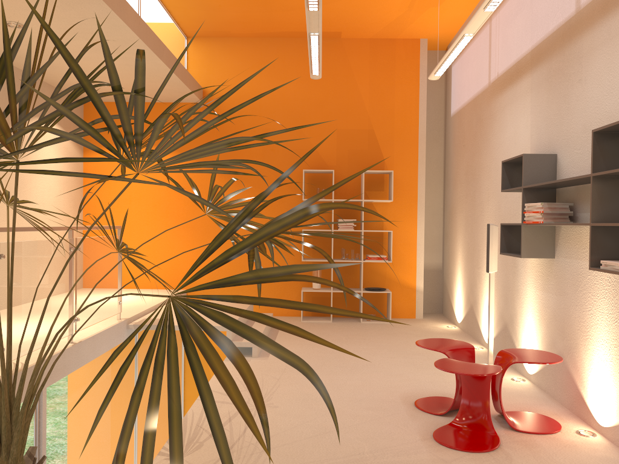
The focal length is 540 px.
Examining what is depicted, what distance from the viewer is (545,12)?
428 centimetres

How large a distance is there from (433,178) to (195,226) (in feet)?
11.5

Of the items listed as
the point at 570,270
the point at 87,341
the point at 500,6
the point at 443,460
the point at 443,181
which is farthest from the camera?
the point at 443,181

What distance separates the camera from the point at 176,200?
7.45 meters

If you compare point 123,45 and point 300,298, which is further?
point 300,298

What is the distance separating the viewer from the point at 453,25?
6852mm

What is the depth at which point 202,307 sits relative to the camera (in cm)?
129

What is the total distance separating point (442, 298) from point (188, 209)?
12.8ft

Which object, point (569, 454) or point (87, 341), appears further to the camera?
point (87, 341)

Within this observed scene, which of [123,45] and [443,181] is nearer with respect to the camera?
[123,45]

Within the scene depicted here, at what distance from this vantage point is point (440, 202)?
787 cm

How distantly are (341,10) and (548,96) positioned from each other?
3.10 meters

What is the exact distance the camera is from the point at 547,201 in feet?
13.3

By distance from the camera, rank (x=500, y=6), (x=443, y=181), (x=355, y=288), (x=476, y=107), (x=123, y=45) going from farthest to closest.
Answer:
(x=443, y=181), (x=355, y=288), (x=476, y=107), (x=500, y=6), (x=123, y=45)

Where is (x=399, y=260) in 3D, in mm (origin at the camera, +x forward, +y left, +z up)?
(7399, -1239, -388)

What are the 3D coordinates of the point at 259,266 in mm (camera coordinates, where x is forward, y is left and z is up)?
(2498, 232, -159)

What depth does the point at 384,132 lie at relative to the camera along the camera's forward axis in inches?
290

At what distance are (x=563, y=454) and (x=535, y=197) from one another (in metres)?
1.84

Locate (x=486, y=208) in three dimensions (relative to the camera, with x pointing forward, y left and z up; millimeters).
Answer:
(5728, -1896, 249)

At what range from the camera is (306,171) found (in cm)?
716

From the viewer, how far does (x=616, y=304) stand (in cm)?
321

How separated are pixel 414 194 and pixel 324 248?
57.0 inches

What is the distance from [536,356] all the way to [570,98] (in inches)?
72.3
